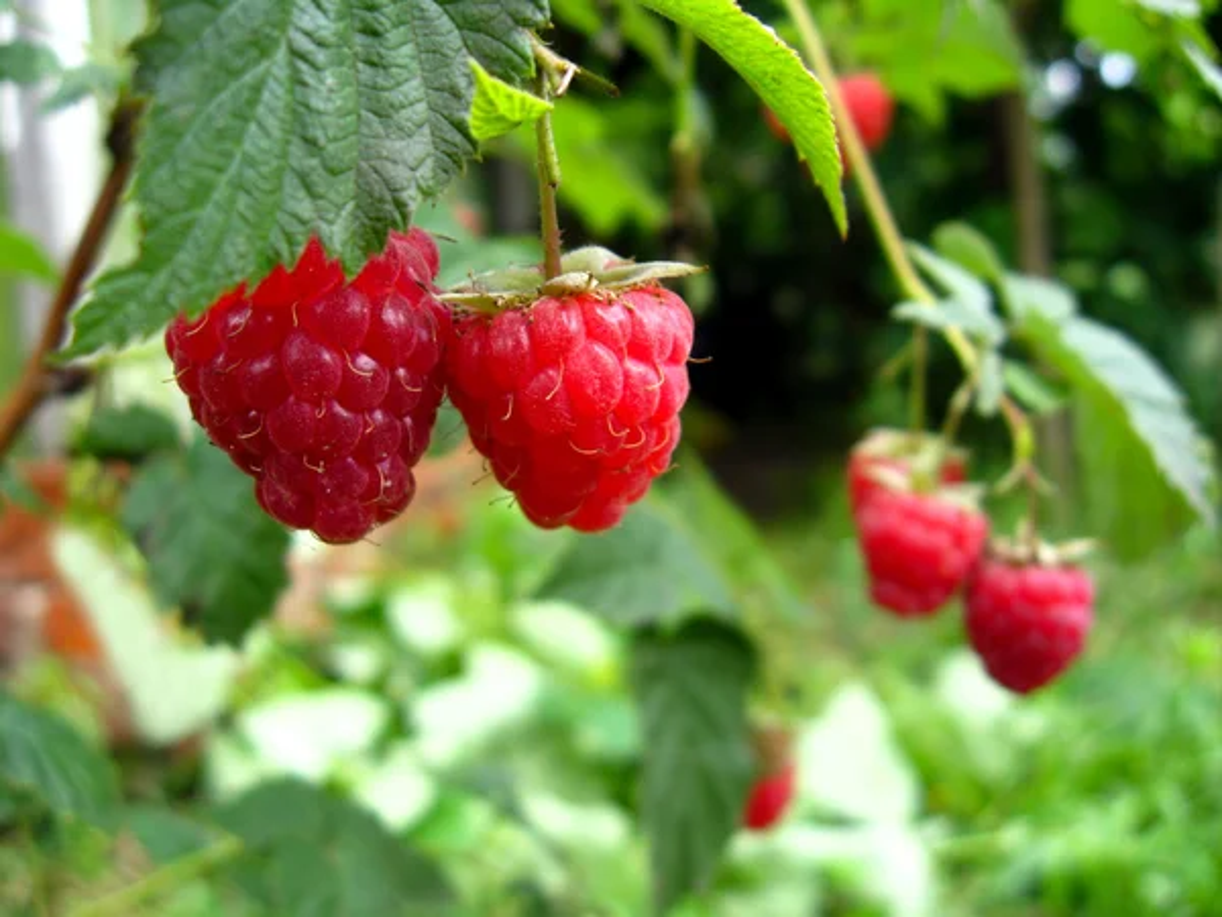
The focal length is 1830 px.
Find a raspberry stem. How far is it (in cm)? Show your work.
Position in the image: (548, 182)
Opposite edges: (542, 66), (550, 278)
Span in the image = √((550 − 542)² + (278 − 66)²) = 212 px
Physical span ≈ 1.6 cm
Depth = focal length × physical span / span in the image = 1830 × 1.6 / 212 = 13.8 cm
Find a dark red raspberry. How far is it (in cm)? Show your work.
Position in the image: (324, 386)
Opposite edges: (284, 520), (394, 235)
Span in the image = √((394 − 284)² + (520 − 235)²) = 305 px
Physical span ≈ 2.4 cm
Depth = focal length × physical span / span in the image = 1830 × 2.4 / 305 = 14.4 cm
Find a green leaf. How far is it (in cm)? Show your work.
Position in the image: (1119, 422)
Opposite edges: (1029, 278), (1180, 532)
Span in the image = √((1180 − 1029)² + (532 − 278)²) = 295 px
Physical span ≈ 3.8 cm
Depth = focal length × physical span / span in the image = 1830 × 3.8 / 295 = 23.6 cm
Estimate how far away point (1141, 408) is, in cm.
22.3
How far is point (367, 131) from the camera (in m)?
0.132
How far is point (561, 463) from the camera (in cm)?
15.3
